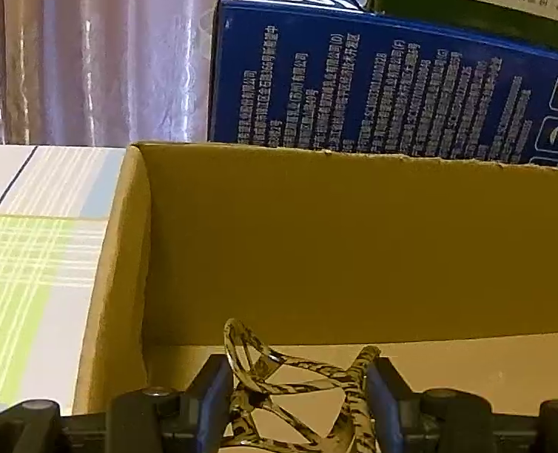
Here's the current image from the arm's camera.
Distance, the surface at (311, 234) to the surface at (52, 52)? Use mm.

Roughly 1143 millimetres in a straight line.

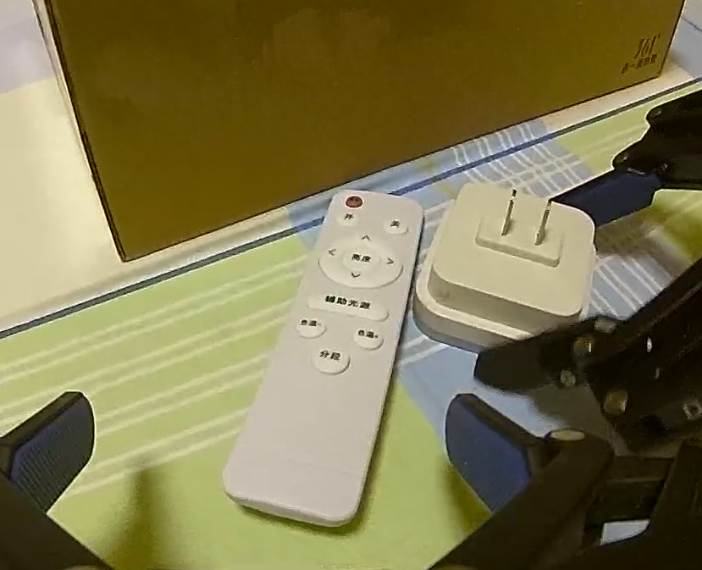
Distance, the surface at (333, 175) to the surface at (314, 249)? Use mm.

Roughly 43 millimetres in a straight line.

